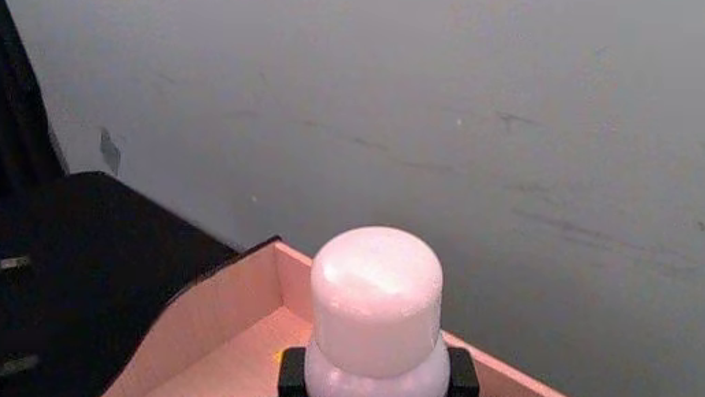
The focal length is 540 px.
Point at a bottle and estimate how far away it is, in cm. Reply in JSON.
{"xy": [377, 356], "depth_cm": 12.9}
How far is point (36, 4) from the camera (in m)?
0.74
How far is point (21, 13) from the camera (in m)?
0.79
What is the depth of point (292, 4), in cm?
39.5
